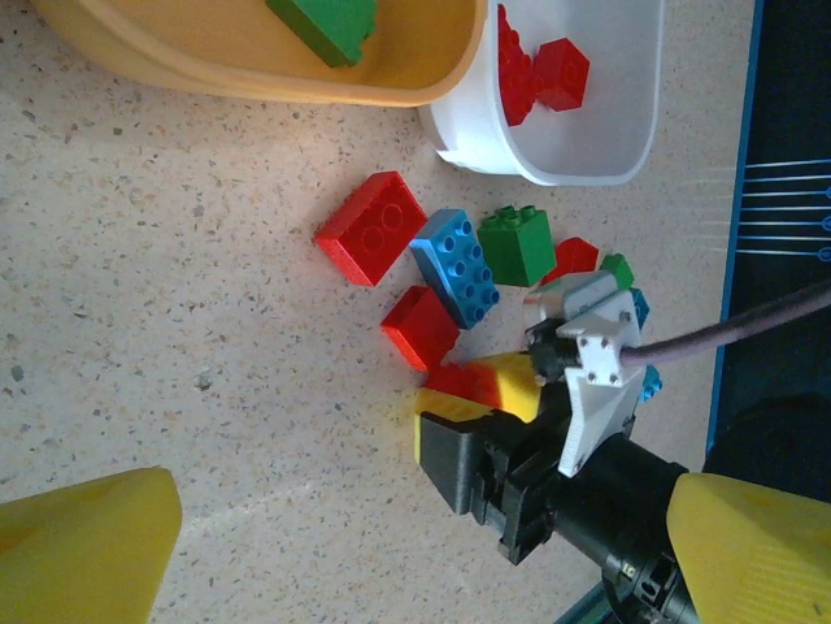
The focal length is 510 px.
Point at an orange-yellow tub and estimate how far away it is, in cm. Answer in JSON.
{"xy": [261, 78], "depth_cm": 14.5}
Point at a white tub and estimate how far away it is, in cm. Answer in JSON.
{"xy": [571, 148], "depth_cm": 34.3}
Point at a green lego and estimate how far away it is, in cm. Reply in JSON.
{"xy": [331, 18], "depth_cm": 21.2}
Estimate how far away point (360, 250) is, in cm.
23.4
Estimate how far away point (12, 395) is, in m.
0.172
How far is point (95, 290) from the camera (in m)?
0.184
